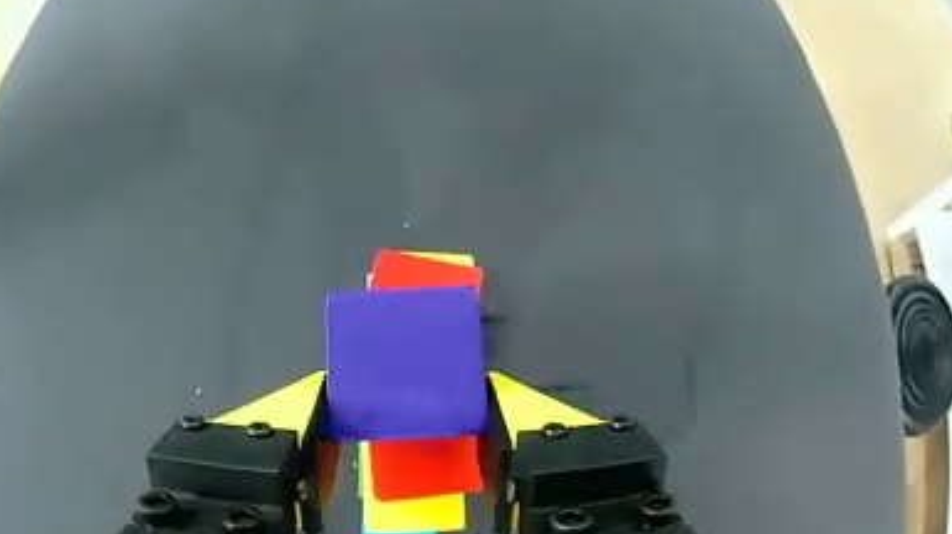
(1) To grasp the purple cube, what opening width is needed? Give it in cm. Return JSON.
Solution: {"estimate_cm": 2.9}
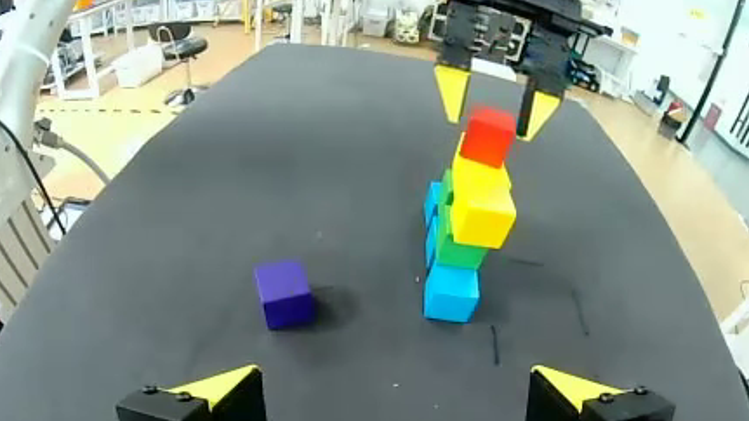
(2) To grasp the red cube at (489, 138), what opening width is needed? Give it in cm. Return JSON.
Solution: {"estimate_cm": 3.1}
